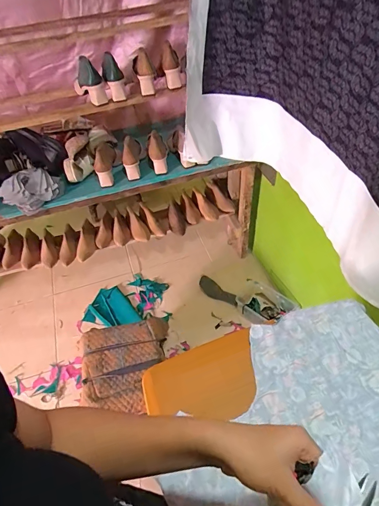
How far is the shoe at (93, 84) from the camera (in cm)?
115.7
